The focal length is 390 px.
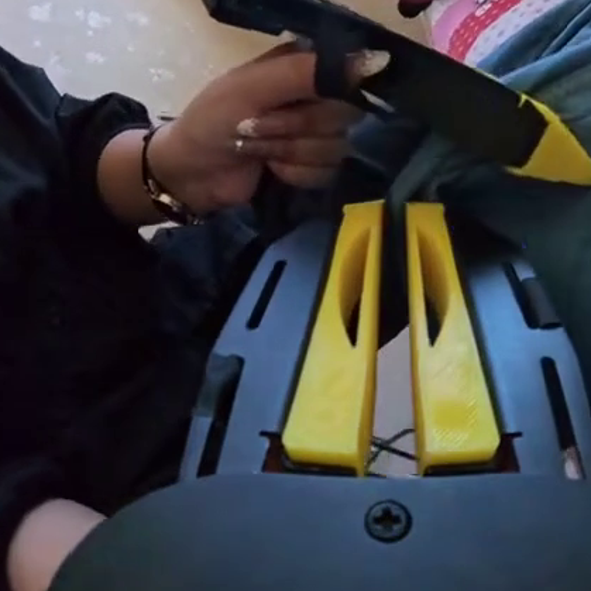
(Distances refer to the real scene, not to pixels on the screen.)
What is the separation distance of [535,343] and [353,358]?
0.037m

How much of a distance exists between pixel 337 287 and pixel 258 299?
0.018 m

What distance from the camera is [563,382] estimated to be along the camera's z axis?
0.063m

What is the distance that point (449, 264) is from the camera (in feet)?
0.290

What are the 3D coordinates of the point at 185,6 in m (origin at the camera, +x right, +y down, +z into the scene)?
(-0.460, -1.012, 1.180)

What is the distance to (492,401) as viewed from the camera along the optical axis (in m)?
0.065

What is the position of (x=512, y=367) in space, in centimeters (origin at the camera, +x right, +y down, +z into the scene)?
(4.0, 1.5, 6.7)

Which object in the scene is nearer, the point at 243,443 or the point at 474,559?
the point at 474,559

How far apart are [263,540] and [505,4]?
1.680 ft

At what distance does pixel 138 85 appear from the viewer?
3.067ft

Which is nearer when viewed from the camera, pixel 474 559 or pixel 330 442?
pixel 474 559

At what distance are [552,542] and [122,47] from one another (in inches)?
48.87

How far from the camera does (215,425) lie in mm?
74

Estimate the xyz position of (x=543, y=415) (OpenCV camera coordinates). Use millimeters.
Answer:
(42, 23, 59)

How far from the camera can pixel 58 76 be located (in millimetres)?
754

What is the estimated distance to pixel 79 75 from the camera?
0.795 m

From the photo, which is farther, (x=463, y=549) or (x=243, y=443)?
(x=243, y=443)

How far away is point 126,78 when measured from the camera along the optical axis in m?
0.908

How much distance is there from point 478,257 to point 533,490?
0.188ft

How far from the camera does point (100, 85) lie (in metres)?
0.839

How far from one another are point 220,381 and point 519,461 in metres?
0.056
